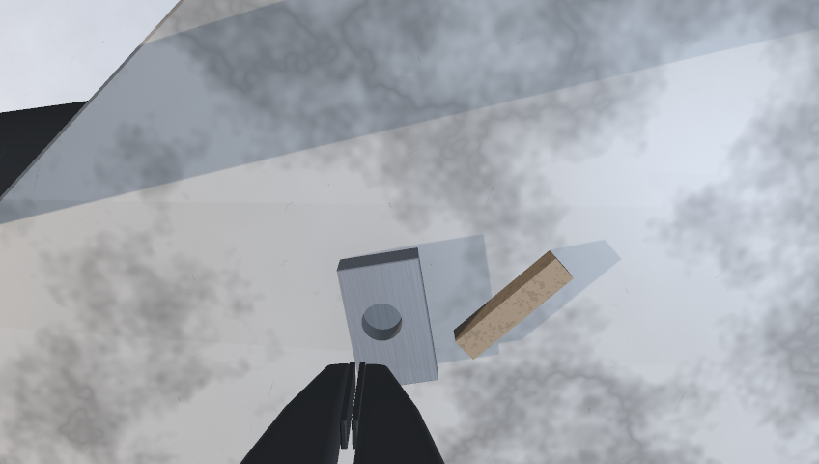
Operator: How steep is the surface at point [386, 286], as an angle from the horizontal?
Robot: 0°
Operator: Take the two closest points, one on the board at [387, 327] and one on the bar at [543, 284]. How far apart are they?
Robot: 0.5 inches
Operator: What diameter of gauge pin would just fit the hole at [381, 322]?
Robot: 0.8 inches
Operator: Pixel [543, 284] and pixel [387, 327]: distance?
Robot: 3.3 inches
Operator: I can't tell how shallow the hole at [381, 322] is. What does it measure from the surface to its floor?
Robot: 0.5 inches
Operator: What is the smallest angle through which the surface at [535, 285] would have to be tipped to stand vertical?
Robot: 90°
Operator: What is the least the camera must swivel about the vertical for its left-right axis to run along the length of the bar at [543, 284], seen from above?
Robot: 42°
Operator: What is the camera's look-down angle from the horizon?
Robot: 74°
